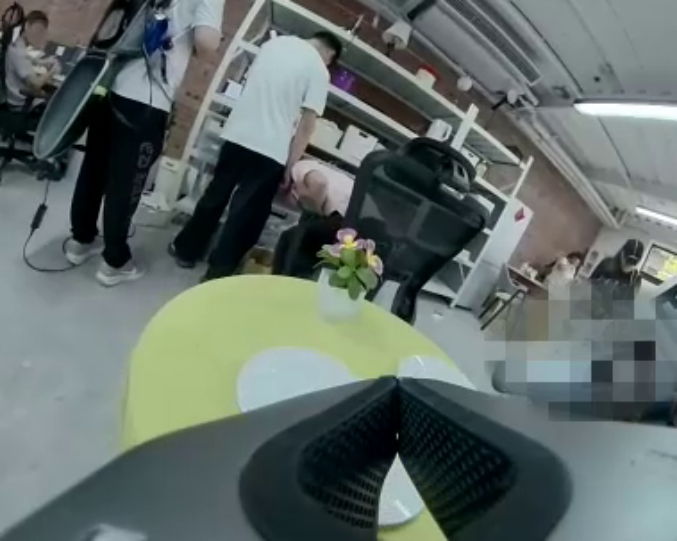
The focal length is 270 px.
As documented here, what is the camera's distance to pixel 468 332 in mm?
2439

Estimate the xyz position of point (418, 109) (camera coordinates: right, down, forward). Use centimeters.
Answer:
(77.0, -165.1, 239.8)

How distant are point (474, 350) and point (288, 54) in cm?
250.9

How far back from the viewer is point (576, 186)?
321.0 cm

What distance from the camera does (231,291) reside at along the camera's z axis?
0.431m

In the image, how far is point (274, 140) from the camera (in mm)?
1246

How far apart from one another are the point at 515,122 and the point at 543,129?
0.402 metres

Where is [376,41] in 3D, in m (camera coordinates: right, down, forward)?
(0.256, -2.110, 2.004)

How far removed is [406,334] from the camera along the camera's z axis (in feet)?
1.725

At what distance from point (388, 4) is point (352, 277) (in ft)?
9.733

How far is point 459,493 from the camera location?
66mm

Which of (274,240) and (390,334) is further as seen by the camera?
(274,240)

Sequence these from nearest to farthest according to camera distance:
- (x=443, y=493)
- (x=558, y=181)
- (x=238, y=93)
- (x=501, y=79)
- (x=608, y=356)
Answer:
(x=443, y=493), (x=608, y=356), (x=238, y=93), (x=501, y=79), (x=558, y=181)

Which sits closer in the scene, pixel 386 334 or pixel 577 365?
pixel 577 365

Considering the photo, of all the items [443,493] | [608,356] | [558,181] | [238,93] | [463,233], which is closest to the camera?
[443,493]

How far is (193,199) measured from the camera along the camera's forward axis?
2171mm

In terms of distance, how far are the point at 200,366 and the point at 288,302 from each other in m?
0.205

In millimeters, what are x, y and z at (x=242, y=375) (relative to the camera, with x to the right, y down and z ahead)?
(-104, 111, 281)

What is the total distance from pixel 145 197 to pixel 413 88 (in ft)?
7.758

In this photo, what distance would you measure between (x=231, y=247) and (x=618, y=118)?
3.884 meters

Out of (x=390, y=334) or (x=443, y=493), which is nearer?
(x=443, y=493)

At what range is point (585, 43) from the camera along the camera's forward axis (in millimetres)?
1212

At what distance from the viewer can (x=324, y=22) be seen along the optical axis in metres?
1.547
